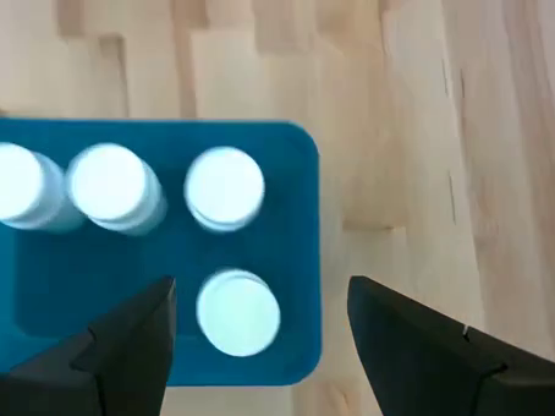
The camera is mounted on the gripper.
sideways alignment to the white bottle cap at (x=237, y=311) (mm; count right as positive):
-6
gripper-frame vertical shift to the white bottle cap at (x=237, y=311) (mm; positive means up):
-43
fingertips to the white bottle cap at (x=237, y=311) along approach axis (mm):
58
